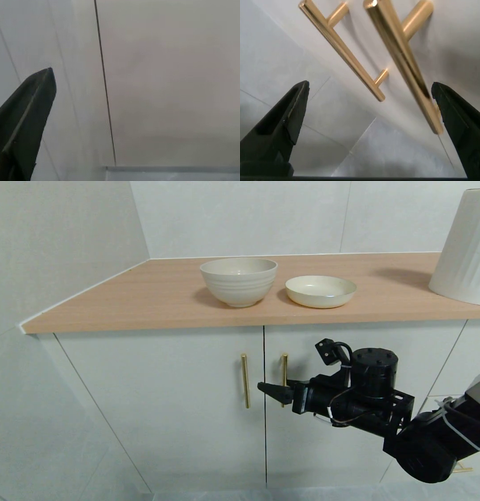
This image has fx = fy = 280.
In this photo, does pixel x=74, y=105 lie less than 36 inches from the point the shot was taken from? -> yes
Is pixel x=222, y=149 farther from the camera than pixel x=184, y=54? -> yes
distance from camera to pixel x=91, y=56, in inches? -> 17.6
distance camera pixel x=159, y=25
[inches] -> 15.9
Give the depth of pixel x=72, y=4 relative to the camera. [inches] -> 15.1
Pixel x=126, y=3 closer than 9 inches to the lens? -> no
